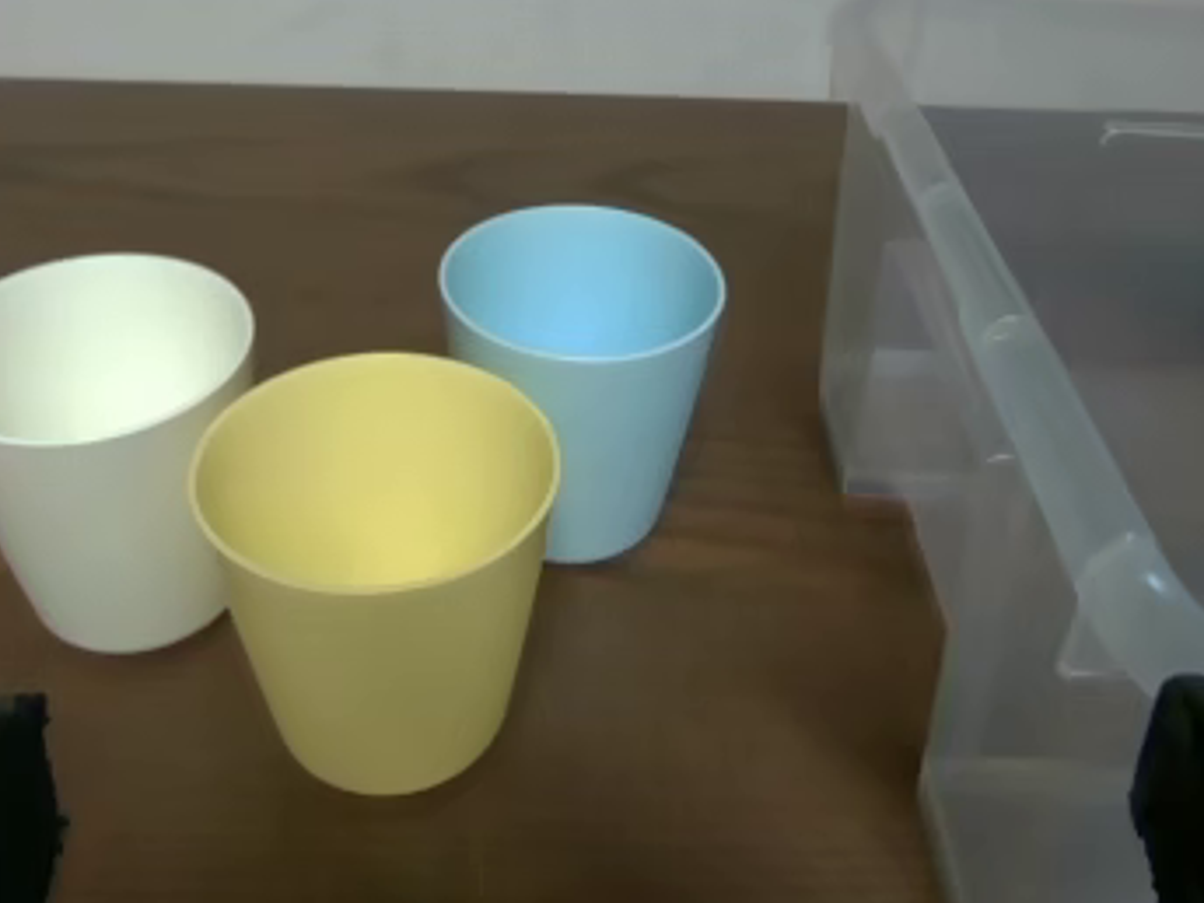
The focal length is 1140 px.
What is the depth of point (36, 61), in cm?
58.6
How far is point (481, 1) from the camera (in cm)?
57.6
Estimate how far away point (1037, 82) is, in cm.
35.1
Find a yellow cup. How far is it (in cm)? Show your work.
Location: (376, 467)
Opposite edges: (334, 360), (474, 756)
Size in the image = sqrt((474 - 334)^2 + (756 - 360)^2) = 420 px
True size ≈ 10.0 cm
Distance = focal length * true size / size in the image = 1140 * 10.0 / 420 = 27.1 cm
